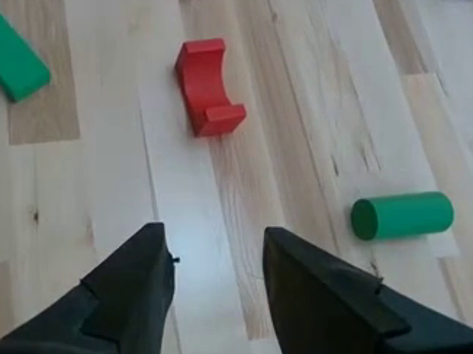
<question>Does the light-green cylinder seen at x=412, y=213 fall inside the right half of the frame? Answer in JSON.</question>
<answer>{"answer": "yes"}</answer>
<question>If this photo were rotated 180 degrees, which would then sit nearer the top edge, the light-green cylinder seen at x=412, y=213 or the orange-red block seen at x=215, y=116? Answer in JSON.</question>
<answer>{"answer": "the light-green cylinder"}</answer>
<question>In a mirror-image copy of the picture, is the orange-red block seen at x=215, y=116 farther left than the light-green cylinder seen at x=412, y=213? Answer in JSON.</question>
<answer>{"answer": "no"}</answer>
